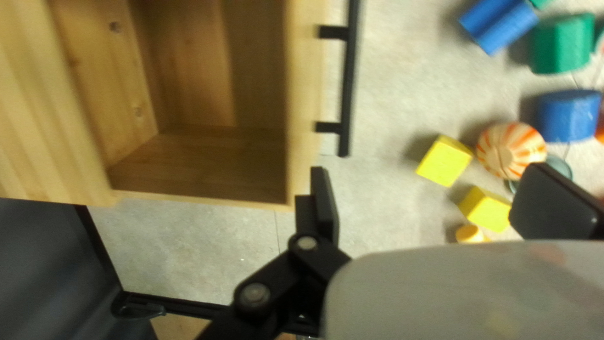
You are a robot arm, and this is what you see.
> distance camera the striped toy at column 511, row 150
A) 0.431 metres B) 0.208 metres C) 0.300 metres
C
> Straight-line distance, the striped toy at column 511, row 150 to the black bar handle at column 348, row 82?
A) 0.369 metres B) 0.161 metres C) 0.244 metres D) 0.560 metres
B
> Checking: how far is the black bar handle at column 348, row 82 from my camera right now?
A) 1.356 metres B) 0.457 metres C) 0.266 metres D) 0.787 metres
C
